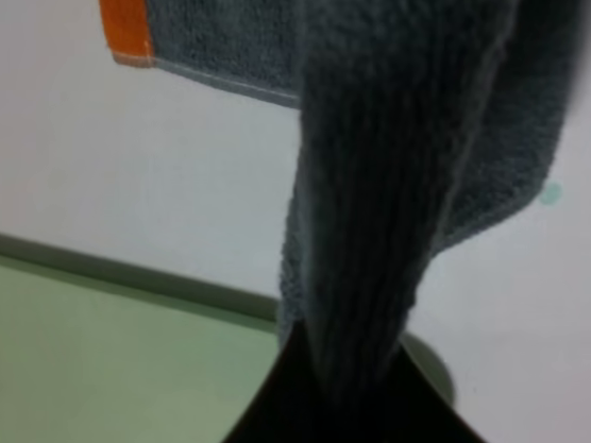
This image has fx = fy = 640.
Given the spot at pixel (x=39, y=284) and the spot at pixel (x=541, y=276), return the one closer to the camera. The spot at pixel (x=541, y=276)
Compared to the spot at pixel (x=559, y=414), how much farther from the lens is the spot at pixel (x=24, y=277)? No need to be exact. 8 centimeters
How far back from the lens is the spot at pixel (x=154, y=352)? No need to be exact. 35 centimeters
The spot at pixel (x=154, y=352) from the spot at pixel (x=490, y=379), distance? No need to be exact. 18 centimeters
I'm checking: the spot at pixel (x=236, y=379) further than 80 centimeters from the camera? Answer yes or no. No
